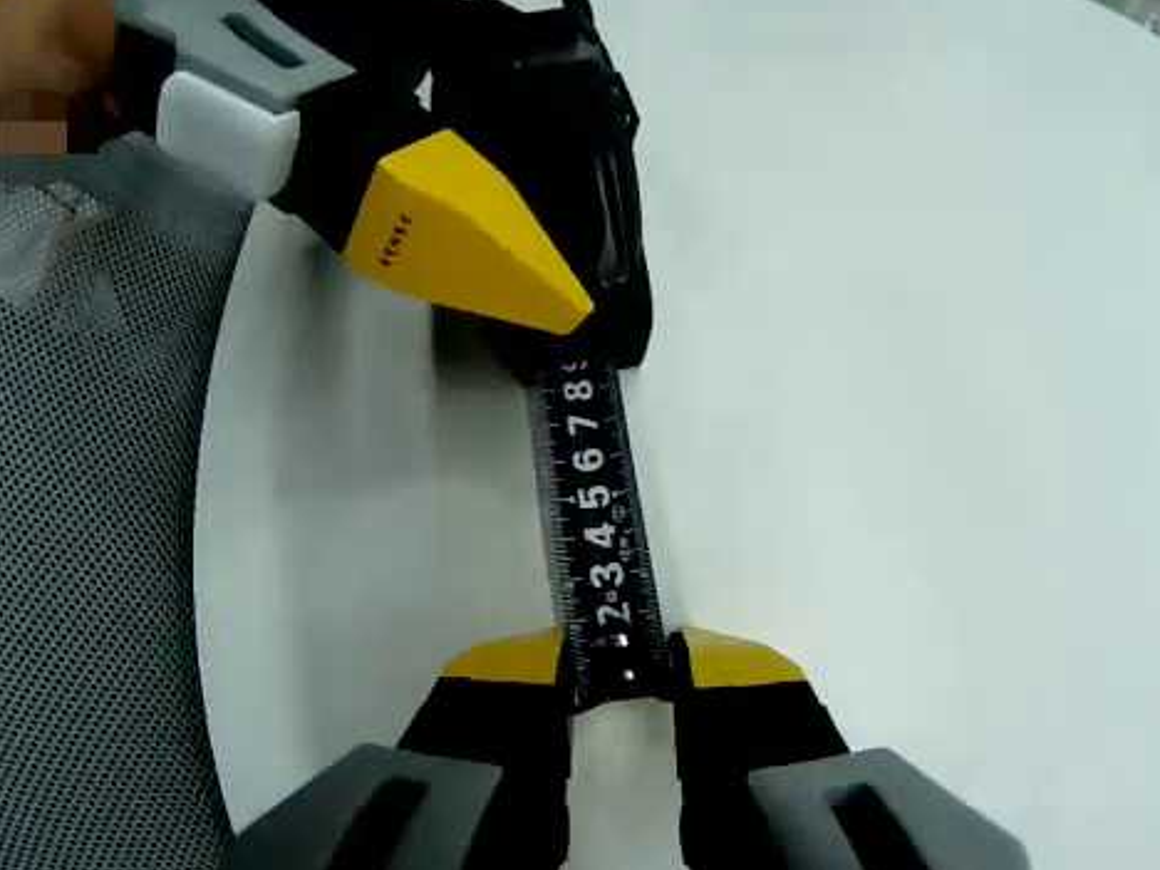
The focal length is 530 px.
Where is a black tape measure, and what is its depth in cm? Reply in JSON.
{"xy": [608, 606], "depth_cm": 11.4}
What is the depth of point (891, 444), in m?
0.140
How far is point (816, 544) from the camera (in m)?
0.131
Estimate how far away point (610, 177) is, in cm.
10.7
